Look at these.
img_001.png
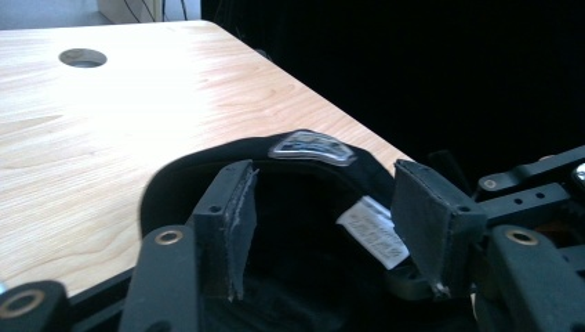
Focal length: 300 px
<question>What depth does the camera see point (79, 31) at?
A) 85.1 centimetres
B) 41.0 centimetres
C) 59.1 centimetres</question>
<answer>B</answer>
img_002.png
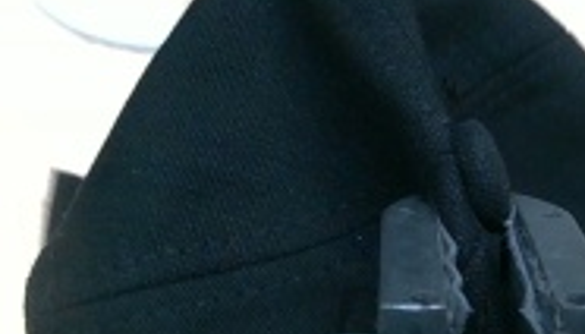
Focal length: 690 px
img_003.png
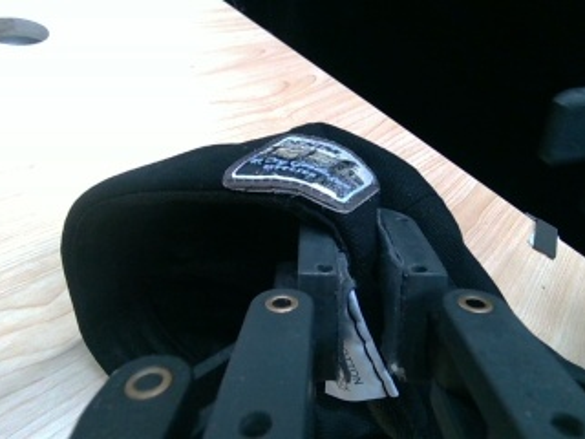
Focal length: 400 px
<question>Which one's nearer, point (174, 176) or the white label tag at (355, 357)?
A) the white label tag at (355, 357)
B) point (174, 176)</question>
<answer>A</answer>
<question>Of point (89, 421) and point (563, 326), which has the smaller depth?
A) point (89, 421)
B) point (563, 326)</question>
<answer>A</answer>
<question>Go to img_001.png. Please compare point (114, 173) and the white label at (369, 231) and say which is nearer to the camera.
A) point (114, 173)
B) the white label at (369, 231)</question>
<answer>B</answer>
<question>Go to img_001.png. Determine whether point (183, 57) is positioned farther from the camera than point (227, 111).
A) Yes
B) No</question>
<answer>A</answer>
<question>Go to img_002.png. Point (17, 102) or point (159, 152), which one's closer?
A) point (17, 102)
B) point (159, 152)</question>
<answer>B</answer>
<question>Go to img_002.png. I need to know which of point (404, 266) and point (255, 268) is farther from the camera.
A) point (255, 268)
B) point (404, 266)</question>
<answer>A</answer>
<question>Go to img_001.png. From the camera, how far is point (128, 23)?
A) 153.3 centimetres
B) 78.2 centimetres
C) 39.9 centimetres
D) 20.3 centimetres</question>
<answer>A</answer>
